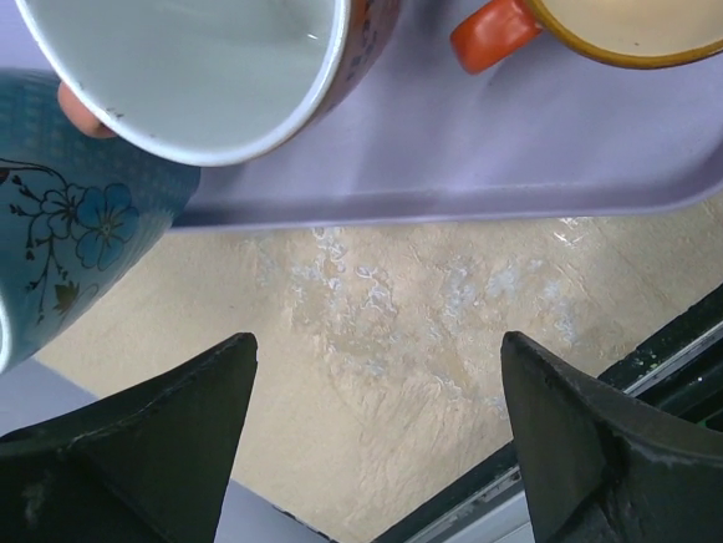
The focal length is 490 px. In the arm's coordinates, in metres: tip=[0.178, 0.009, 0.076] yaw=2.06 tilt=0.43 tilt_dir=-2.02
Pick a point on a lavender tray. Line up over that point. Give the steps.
Lavender tray: at (556, 132)
Spot straight below the gripper: (422, 251)
Error right in the picture ≈ 0.047 m
Error up in the picture ≈ 0.053 m
Picture right, in the arm's axes = (cos(yaw), sin(yaw)) = (cos(2.06), sin(2.06)) = (-0.470, 0.883)
Picture up, in the arm's axes = (-sin(yaw), cos(yaw)) = (-0.883, -0.470)
Move = error right × picture right + error up × picture up = 0.047 × (-0.470, 0.883) + 0.053 × (-0.883, -0.470) = (-0.069, 0.017) m
Target = tip + move = (0.178, 0.009) + (-0.069, 0.017) = (0.109, 0.026) m
Length of the move = √((-0.069)² + 0.017²) = 0.071 m
Lined up before moving (within 0.02 m)? 0.071 ≥ 0.02, so no
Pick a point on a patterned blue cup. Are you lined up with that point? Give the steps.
Patterned blue cup: at (87, 203)
Spot straight below the gripper: (422, 251)
Error right in the picture ≈ -0.075 m
Error up in the picture ≈ 0.044 m
Picture right, in the arm's axes = (cos(yaw), sin(yaw)) = (cos(2.06), sin(2.06)) = (-0.470, 0.883)
Picture up, in the arm's axes = (-sin(yaw), cos(yaw)) = (-0.883, -0.470)
Move = error right × picture right + error up × picture up = -0.075 × (-0.470, 0.883) + 0.044 × (-0.883, -0.470) = (-0.004, -0.087) m
Target = tip + move = (0.178, 0.009) + (-0.004, -0.087) = (0.174, -0.078) m
Length of the move = √((-0.004)² + (-0.087)²) = 0.087 m
Lined up (within 0.02 m)? 0.087 ≥ 0.02, so no
